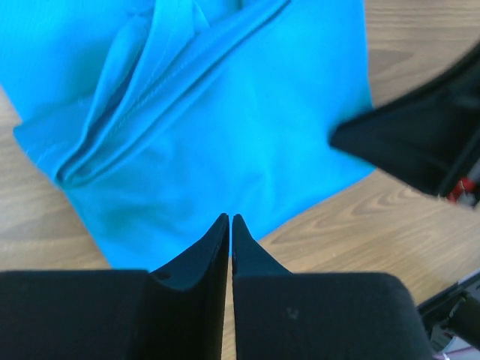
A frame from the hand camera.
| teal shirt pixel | column 226, row 127 |
